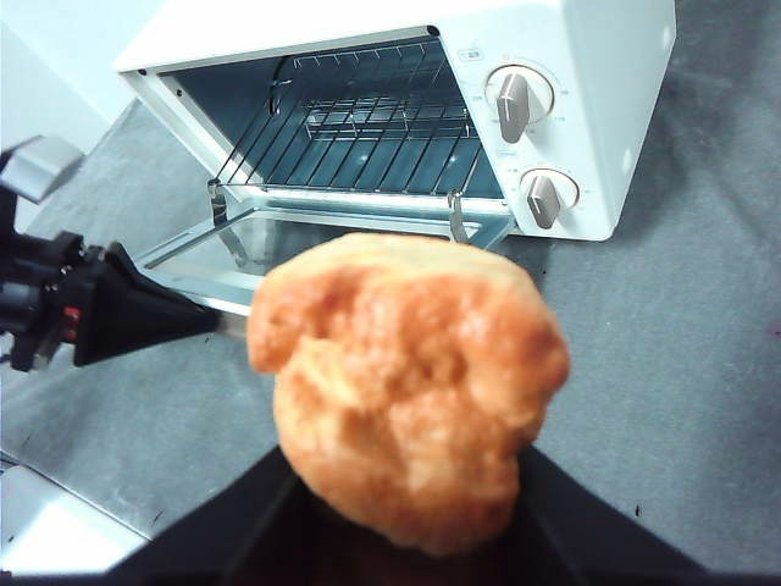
What does the golden-brown bread measure across?

About 4.6 cm, judging by the image.

Between the golden-brown bread and the open oven, which is further from where the shot was taken?

The farther one is the open oven.

